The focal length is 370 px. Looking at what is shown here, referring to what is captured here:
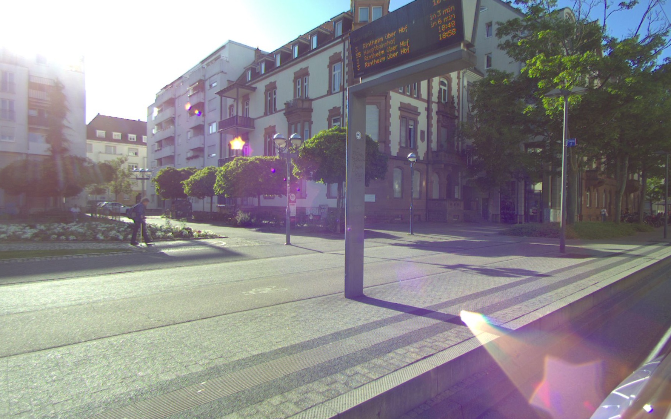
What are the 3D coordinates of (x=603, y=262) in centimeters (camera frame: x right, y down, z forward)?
(583, 110, 837)

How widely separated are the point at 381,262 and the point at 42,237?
12188mm

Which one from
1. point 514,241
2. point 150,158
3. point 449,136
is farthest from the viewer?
point 150,158

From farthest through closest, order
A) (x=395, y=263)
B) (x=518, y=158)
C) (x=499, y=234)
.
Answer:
(x=518, y=158) → (x=499, y=234) → (x=395, y=263)

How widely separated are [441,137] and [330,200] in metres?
10.7

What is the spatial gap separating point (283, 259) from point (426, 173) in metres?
23.0

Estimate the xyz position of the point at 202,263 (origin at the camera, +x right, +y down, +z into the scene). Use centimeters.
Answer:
(-333, 131, 927)

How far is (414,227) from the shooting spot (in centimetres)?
2256

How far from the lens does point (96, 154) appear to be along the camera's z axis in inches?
2939

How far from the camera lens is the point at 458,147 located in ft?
110

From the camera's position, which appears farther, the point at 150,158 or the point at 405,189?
the point at 150,158

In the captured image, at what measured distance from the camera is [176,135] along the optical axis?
5453 centimetres

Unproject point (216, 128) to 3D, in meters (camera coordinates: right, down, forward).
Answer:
(-14.23, -9.40, 44.35)

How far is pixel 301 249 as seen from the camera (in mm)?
12009

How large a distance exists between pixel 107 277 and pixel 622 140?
27.1m

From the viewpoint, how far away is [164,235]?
14240mm

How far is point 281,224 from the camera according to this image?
2477 cm

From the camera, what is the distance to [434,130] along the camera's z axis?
30.9 meters

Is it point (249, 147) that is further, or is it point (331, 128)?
point (249, 147)

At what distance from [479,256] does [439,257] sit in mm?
1047

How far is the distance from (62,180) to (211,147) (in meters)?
19.7

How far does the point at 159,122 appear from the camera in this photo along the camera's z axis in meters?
61.1

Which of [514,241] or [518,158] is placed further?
[518,158]
